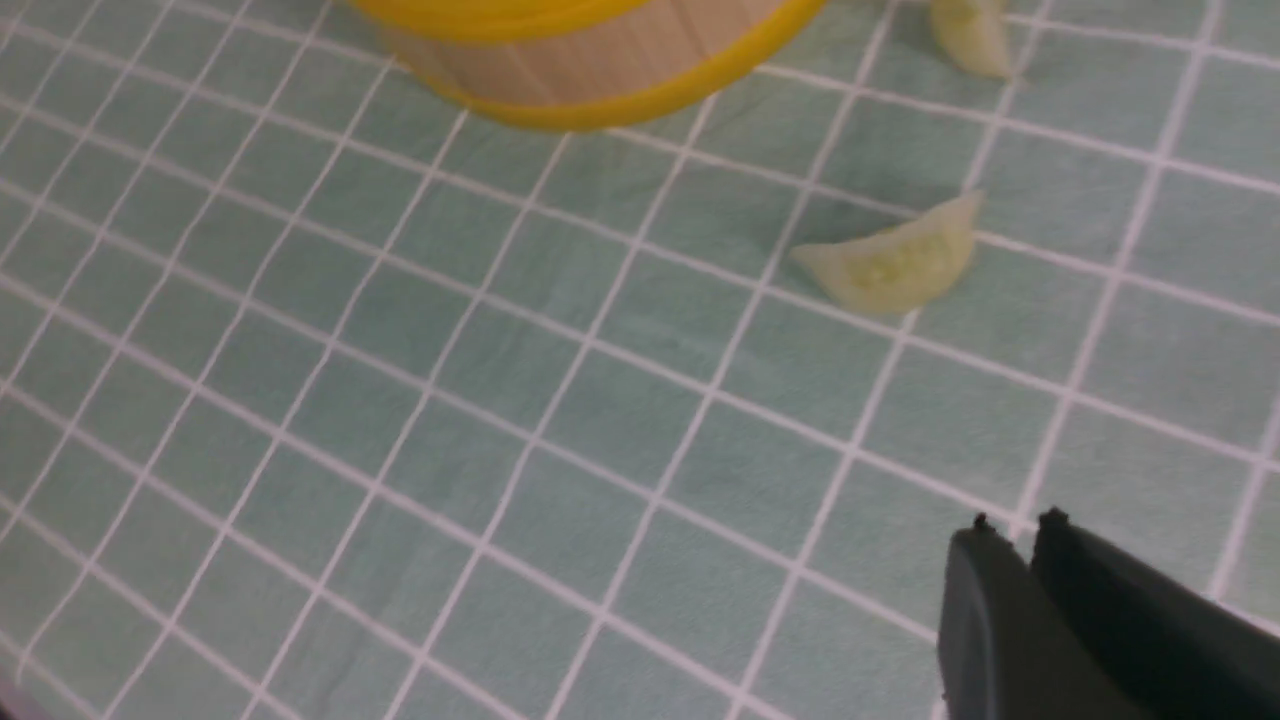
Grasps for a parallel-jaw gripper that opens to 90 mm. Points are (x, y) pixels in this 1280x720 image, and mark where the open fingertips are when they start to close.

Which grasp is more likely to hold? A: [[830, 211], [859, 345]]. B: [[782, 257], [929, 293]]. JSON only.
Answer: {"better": "A", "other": "finger_hits_object"}

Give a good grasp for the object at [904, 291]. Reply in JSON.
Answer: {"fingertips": [[882, 202], [918, 356]]}

